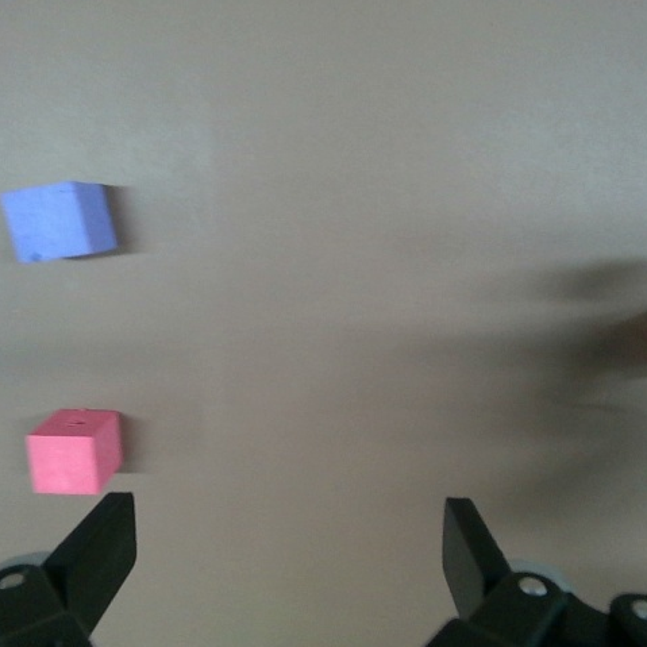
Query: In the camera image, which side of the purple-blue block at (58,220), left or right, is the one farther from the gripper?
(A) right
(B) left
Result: (B)
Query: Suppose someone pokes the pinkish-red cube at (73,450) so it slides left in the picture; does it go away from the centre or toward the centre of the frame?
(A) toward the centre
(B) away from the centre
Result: (B)
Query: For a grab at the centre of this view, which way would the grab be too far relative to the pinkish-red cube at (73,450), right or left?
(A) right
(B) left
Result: (A)
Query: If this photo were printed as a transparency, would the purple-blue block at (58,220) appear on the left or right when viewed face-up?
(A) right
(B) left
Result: (B)
